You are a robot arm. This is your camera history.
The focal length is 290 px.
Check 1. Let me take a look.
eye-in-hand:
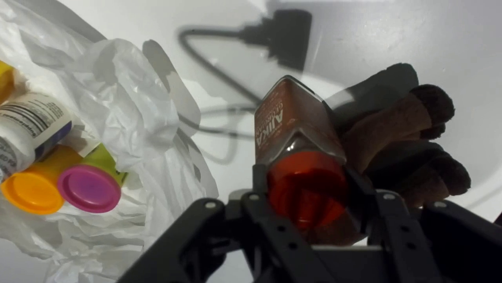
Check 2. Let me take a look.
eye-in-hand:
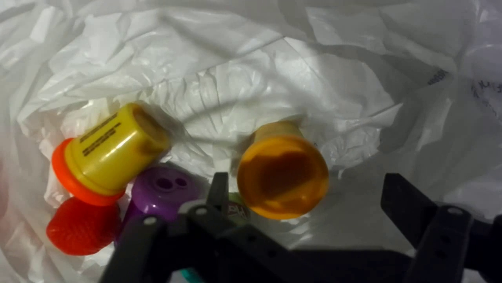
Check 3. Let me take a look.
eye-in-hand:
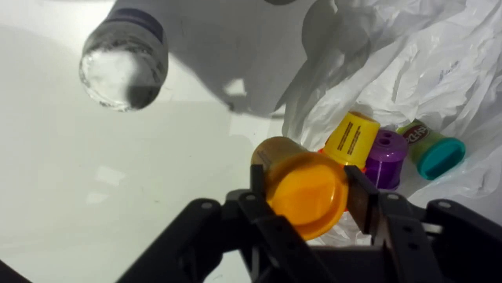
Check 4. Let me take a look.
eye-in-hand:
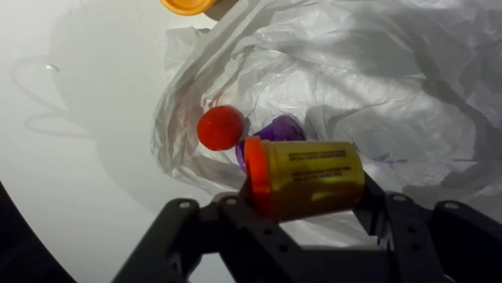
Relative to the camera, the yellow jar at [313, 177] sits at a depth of 13.9cm.
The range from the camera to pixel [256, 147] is 14.8cm.
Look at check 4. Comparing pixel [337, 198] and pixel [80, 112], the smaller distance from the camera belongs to pixel [337, 198].
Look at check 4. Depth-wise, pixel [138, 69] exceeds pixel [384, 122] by 4.3cm.
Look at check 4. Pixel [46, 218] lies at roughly 46.4cm from the camera.
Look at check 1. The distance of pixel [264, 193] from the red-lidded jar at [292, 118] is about 6.3cm.
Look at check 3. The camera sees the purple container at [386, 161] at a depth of 29.6cm.
